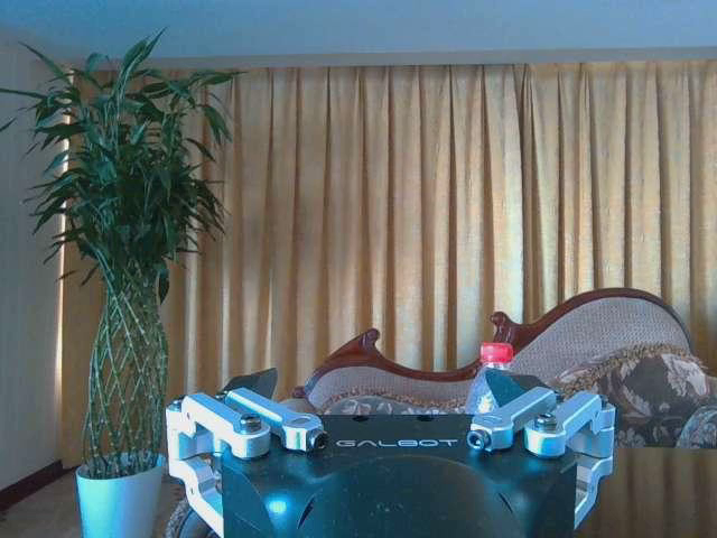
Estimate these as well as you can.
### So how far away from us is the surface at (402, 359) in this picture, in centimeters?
245cm.

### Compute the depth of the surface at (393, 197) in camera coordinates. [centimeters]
250cm.

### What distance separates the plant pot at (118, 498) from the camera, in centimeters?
170cm.

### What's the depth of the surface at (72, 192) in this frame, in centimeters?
173cm.

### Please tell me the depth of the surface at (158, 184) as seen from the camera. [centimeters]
182cm.

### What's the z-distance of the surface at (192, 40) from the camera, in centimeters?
216cm.

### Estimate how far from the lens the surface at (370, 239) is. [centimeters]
250cm.

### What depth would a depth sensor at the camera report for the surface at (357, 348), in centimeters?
193cm.

